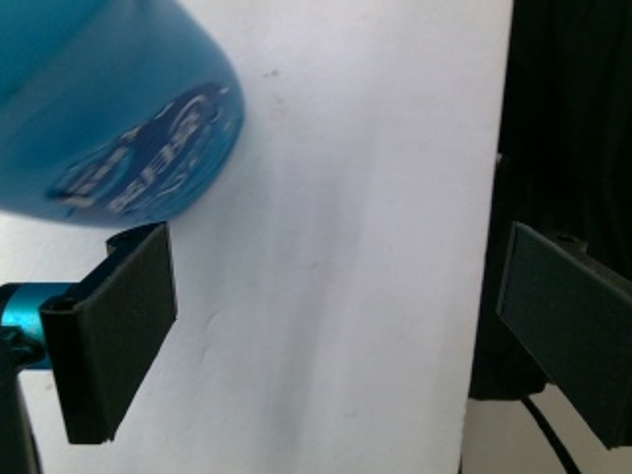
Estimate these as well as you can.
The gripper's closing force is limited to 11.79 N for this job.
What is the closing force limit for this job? 11.79 N
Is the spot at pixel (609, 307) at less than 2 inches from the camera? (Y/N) N
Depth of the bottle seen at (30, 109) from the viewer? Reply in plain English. The photo places the bottle seen at (30, 109) at a depth of 3.1 inches.
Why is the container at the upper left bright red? It isn't red; the container at the upper left is blue.
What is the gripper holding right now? Nothing
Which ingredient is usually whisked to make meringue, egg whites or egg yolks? Egg whites
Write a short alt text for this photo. A robot gripper's open black jaws above a white surface, with a blue container at the upper left.
